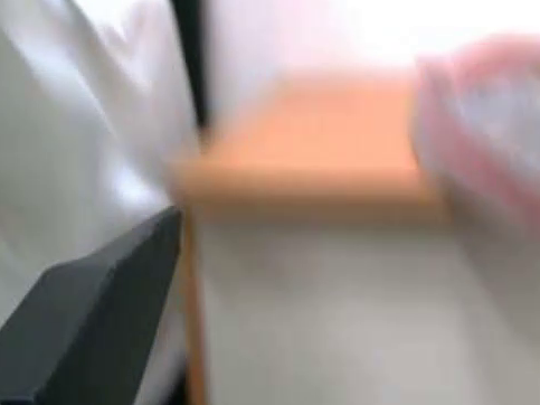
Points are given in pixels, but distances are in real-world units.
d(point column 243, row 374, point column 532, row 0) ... 43.7 centimeters
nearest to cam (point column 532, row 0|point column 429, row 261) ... Point column 429, row 261
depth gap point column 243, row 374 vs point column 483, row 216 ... 6.9 centimeters
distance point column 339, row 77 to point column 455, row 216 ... 35.7 centimeters
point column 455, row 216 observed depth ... 29.2 centimeters
